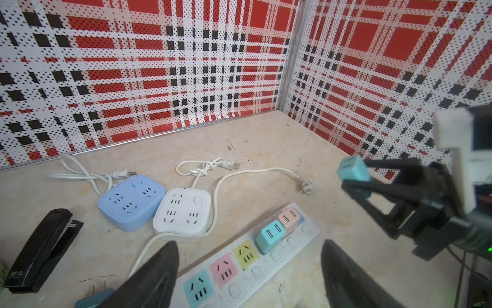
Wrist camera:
Question: After mirroring the image left-to-right, which would appear higher, the white power strip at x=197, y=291 or the blue socket cube at x=270, y=235?
Answer: the blue socket cube

Question: If the robot finishes with the black stapler and moves on to the blue socket cube at x=270, y=235, is its sideways motion in the image to the right or left?
Answer: right

Question: If someone blew on the black stapler from the side facing the middle of the photo, which way would it drift in the image, left or right?
Answer: left

Question: A scanner reads this picture one horizontal line at a time, beginning with the top line. Which of the white power strip or the blue socket cube at x=270, y=235 does it reach first?
Answer: the blue socket cube

